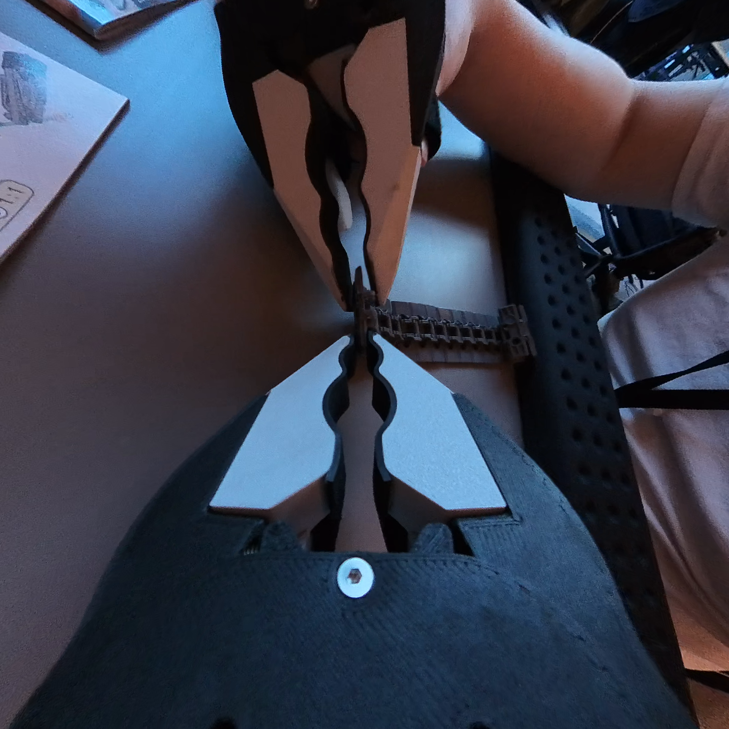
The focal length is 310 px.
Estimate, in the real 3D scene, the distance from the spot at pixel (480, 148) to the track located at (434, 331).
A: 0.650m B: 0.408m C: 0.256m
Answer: C
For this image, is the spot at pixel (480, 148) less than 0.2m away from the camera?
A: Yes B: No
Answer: B
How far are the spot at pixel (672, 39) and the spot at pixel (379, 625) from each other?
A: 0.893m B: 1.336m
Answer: B
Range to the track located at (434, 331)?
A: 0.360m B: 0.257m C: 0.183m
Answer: C
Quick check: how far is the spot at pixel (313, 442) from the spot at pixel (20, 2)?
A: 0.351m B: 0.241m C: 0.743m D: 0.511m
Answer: B
